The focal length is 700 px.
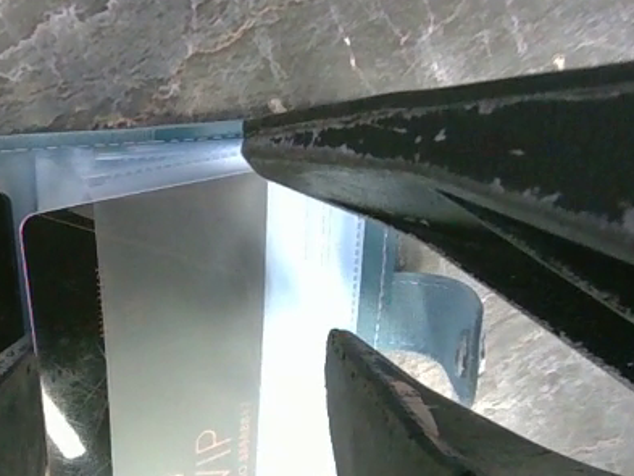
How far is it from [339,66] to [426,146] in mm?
89

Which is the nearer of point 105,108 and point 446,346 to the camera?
point 105,108

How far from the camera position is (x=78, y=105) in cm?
13.4

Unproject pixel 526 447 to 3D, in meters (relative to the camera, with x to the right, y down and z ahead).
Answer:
(0.026, 0.026, 0.092)

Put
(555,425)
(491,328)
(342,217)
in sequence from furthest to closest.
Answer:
(555,425) → (491,328) → (342,217)

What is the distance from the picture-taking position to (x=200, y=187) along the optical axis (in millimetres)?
145

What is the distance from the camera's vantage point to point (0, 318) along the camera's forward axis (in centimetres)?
13.7

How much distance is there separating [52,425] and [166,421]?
0.027 metres

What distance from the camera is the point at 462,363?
168 millimetres

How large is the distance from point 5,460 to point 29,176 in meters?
0.057

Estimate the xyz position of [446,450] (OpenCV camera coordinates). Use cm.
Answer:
(1.5, 2.6, 8.7)

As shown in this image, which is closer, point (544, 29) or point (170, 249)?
point (170, 249)

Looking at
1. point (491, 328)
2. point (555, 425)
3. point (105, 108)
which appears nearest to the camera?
point (105, 108)

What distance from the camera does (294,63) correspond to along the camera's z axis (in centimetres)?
15.1

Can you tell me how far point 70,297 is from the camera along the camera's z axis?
0.137 meters

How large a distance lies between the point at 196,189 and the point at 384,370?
55 mm

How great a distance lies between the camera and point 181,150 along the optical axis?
0.475 ft

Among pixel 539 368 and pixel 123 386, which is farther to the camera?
pixel 539 368

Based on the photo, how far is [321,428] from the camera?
187 millimetres

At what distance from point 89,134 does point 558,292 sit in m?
0.091

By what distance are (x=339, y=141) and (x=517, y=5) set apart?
104 millimetres

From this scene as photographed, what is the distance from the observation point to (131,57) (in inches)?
5.34

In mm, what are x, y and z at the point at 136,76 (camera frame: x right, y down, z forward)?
(-36, -32, 137)
